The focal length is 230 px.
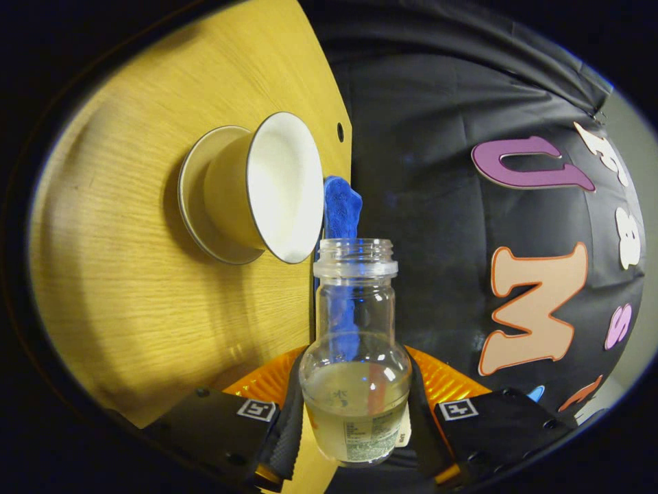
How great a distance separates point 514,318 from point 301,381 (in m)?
0.487

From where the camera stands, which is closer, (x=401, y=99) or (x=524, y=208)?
(x=524, y=208)

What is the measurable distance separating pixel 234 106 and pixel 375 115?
0.478m

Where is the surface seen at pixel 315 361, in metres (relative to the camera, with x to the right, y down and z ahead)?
(-0.009, 0.065, 0.096)

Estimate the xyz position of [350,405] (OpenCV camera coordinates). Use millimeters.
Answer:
(7, 84, 76)

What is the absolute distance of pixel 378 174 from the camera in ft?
1.720

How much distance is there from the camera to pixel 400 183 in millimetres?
496

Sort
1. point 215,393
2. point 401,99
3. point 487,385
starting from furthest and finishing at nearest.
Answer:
point 401,99
point 487,385
point 215,393

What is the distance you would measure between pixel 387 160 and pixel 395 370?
0.552m

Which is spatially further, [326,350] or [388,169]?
[388,169]

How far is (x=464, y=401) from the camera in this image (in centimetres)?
5.4

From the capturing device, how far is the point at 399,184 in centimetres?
49.6

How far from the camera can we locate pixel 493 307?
354 mm

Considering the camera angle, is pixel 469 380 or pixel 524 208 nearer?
pixel 469 380

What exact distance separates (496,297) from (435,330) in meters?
0.162

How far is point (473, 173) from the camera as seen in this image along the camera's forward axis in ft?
1.355

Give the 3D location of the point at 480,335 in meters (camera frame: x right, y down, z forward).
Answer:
(0.329, 0.224, 0.360)

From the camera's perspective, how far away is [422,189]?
468mm

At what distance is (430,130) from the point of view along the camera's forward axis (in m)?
0.447

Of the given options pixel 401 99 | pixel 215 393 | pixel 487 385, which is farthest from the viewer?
pixel 401 99

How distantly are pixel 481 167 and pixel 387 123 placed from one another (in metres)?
0.278

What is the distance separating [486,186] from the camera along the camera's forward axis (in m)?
0.393

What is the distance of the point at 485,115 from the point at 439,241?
434mm
